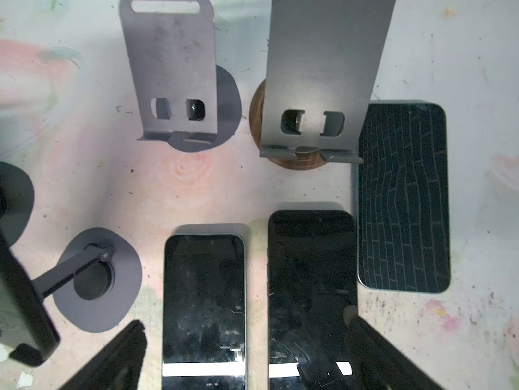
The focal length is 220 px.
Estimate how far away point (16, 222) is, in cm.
21.6
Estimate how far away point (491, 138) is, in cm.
19.0
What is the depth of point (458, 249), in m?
0.182
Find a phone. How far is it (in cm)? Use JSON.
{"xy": [203, 339], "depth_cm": 18.6}
